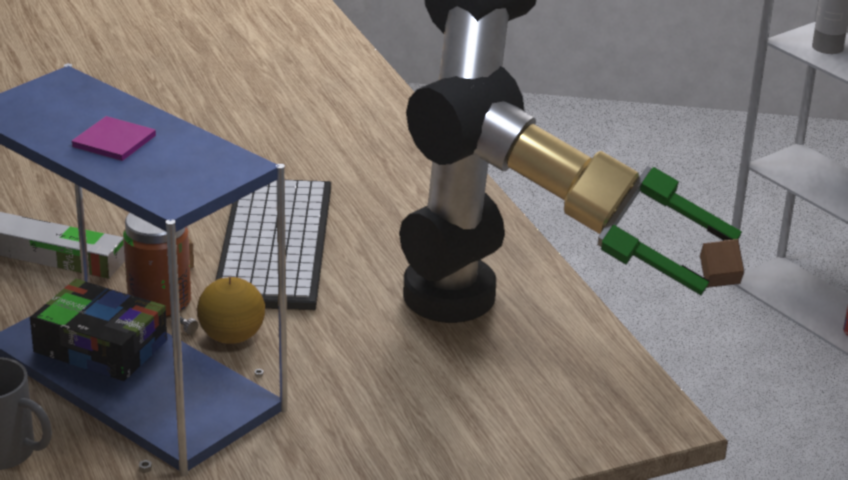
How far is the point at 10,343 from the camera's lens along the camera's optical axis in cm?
208.4

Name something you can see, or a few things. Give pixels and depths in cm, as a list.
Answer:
- keyboard (259, 242): 229.4 cm
- box (99, 329): 202.5 cm

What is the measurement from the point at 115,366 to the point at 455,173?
0.454 metres

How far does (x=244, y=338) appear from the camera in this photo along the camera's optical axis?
6.897 ft

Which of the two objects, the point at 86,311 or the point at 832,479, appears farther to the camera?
the point at 832,479

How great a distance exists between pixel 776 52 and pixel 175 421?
261.9cm

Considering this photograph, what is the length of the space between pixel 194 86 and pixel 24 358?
0.746 metres

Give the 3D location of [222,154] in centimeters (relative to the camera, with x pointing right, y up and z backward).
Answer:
(-21.3, 9.0, -186.4)

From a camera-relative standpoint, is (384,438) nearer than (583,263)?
Yes

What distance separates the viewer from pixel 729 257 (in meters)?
1.839

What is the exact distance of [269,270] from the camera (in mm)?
2232

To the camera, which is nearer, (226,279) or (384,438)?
(384,438)

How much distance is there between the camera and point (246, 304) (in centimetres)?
208.4

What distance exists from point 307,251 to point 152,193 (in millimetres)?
502

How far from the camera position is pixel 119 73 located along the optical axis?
272.5 cm

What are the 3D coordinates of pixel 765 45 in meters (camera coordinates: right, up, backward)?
(0.654, 0.373, -3.382)

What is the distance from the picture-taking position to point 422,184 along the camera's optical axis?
96.96 inches

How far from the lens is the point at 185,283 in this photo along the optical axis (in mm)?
2159
